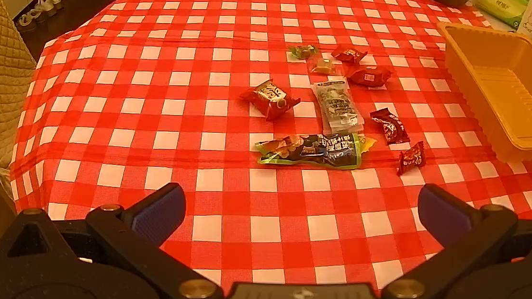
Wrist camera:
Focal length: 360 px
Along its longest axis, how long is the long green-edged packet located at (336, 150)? about 11.4cm
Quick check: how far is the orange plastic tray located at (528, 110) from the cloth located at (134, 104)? about 59.2cm
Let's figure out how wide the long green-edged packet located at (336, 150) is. about 3.3cm
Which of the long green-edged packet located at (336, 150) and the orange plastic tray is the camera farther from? the orange plastic tray
